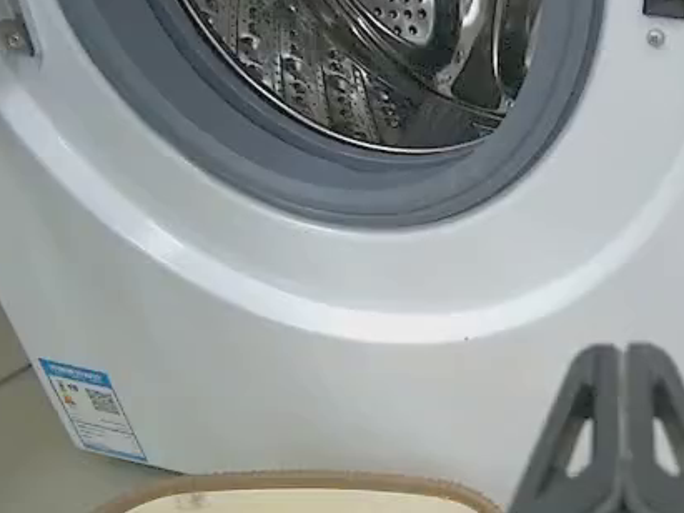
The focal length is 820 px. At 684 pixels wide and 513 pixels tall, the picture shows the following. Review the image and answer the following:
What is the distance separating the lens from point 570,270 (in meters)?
0.494

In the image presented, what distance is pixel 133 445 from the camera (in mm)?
800

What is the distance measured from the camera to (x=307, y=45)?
87.7cm

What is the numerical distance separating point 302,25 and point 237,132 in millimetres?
321

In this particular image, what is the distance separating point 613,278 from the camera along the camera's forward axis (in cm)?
46.2

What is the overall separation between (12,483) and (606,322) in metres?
0.629

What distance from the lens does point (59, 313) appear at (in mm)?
730

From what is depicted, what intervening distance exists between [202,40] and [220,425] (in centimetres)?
30.1

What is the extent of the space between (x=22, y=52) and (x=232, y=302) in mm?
203

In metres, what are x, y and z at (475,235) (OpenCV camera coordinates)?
(0.081, -0.014, 0.518)

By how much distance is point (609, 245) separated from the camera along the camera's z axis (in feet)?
1.538

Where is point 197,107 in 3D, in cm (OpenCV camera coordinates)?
(-8.8, -9.5, 59.3)

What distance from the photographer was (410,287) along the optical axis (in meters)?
0.565

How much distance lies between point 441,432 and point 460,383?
56 mm

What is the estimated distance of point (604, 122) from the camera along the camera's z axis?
43.6cm

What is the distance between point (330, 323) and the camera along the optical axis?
0.603 meters

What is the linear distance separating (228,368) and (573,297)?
0.968 feet

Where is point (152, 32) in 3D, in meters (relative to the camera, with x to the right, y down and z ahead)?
(-0.116, -0.144, 0.602)
